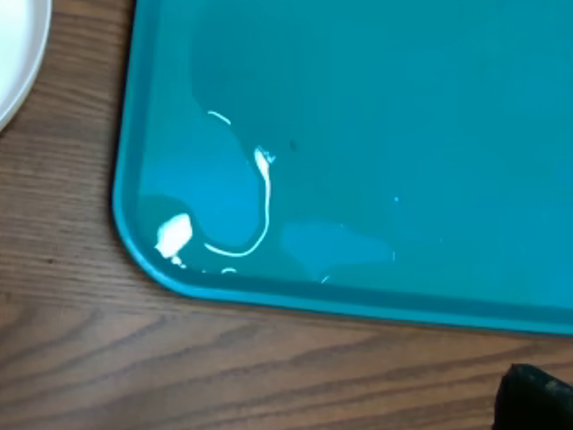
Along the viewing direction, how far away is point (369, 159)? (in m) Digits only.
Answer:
0.334
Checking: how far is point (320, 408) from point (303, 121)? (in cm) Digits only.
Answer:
15.4
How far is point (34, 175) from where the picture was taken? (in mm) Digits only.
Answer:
261
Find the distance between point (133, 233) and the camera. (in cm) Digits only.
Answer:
26.6
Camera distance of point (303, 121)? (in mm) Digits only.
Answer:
321
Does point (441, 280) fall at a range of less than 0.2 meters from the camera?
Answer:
No.
